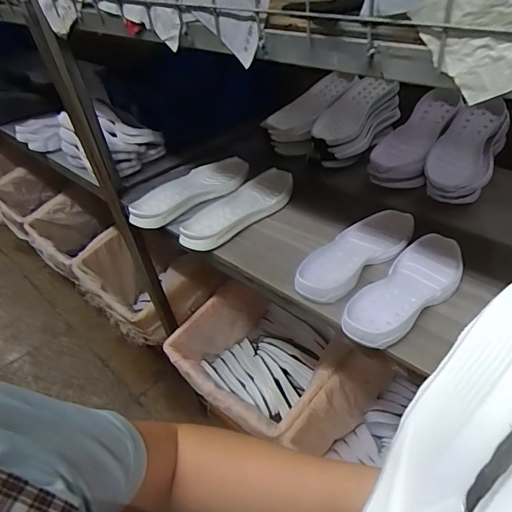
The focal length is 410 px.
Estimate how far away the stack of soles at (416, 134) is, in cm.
93.6
